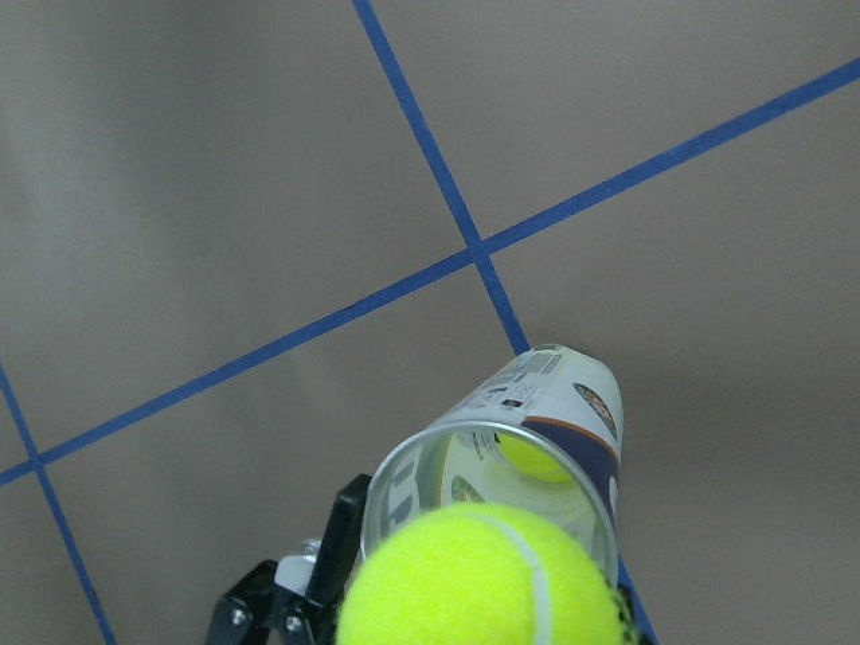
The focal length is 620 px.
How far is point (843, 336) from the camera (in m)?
0.336
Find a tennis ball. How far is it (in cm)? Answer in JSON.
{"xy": [473, 574], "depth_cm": 12.0}
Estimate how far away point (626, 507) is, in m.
0.377
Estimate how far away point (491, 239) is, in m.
0.386
